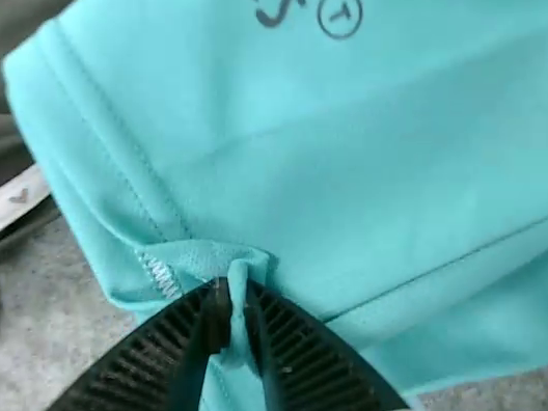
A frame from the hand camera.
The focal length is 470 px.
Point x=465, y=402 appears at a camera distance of 154 mm.
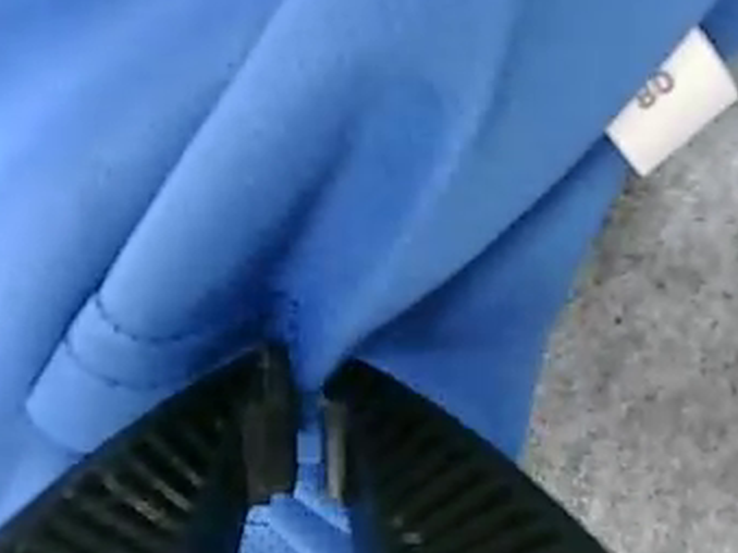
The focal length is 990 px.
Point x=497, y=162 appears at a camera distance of 119 mm.
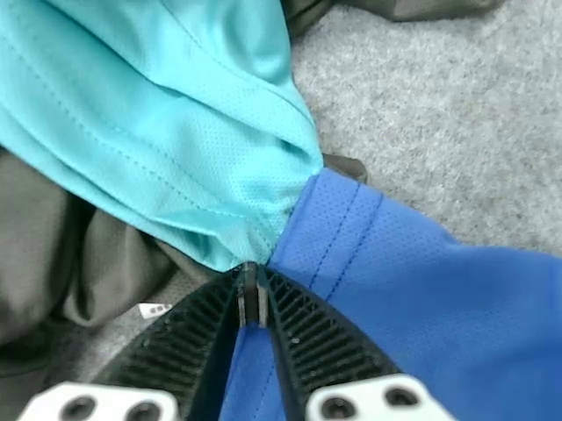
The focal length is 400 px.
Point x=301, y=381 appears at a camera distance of 81 mm.
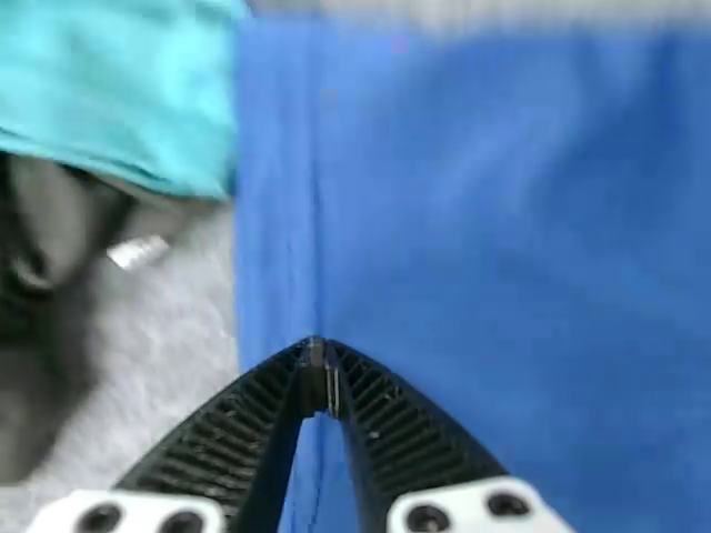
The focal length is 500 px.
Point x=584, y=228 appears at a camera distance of 126 mm.
